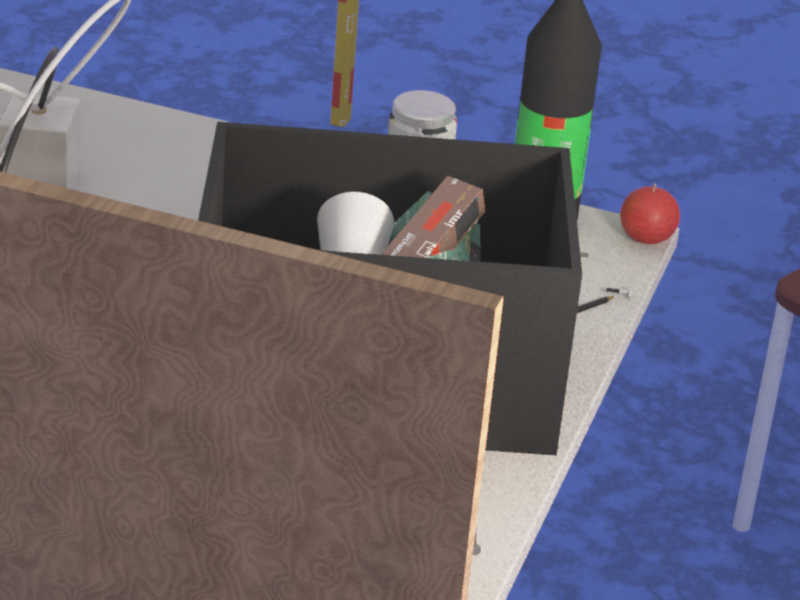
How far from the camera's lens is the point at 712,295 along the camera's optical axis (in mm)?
4079

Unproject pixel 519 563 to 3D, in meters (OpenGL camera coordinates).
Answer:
(0.116, -0.256, -2.077)

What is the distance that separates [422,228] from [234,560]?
51.7 centimetres

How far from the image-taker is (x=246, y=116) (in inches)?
179.11

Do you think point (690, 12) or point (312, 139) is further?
point (690, 12)

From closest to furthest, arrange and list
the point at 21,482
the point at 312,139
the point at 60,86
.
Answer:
the point at 21,482 < the point at 312,139 < the point at 60,86

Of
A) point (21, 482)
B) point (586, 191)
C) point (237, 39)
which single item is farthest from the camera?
point (237, 39)

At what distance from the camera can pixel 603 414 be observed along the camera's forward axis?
12.200ft

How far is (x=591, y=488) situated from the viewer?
3537 millimetres

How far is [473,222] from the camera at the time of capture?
226.8 centimetres

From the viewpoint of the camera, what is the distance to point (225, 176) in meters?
2.322

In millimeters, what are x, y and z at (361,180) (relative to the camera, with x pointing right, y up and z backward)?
(-42, 130, -2321)

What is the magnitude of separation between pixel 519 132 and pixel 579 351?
316mm

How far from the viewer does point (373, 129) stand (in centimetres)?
454.3

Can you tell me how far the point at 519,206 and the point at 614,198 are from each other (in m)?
2.060

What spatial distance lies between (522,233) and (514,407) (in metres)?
0.257

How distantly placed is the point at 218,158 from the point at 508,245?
34.7cm

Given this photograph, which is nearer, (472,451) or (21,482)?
(472,451)

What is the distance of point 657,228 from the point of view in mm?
2543

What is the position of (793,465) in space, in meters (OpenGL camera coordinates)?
(0.668, -0.281, -3.634)

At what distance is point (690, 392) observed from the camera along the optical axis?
379.6cm

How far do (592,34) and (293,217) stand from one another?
0.423 metres

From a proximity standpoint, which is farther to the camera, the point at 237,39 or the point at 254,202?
the point at 237,39
